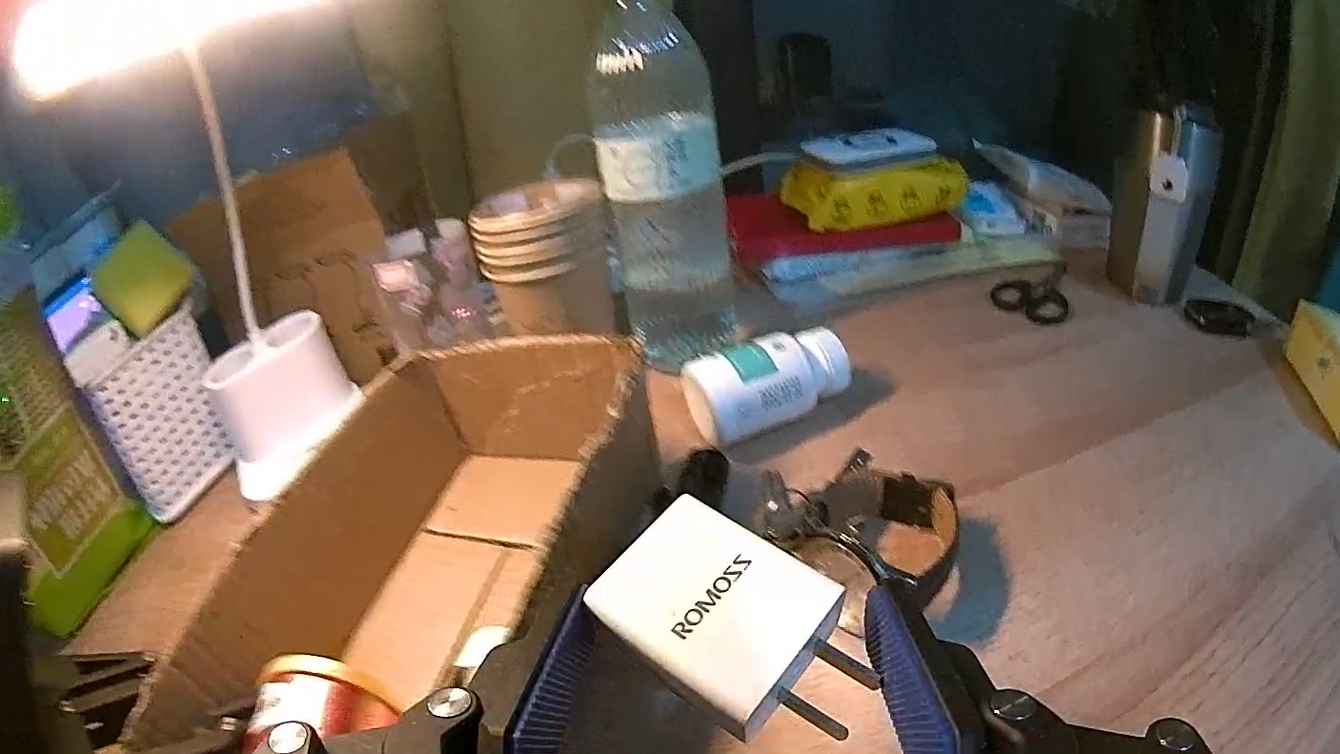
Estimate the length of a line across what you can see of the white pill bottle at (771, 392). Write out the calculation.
True size ≈ 4.1 cm
Opposite edges: (753, 340), (783, 423)
Apparent size = sqrt((783 - 753)^2 + (423 - 340)^2) = 88 px
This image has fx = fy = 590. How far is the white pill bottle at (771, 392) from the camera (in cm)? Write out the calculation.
Distance from the camera = focal length * true size / apparent size = 590 * 4.1 / 88 = 27.5 cm
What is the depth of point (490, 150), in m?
0.396
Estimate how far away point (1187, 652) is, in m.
0.165
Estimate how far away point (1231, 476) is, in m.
0.227
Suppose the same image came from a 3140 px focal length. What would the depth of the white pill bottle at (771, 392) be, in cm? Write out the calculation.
Distance from the camera = focal length * true size / apparent size = 3140 * 4.1 / 88 = 146.3 cm
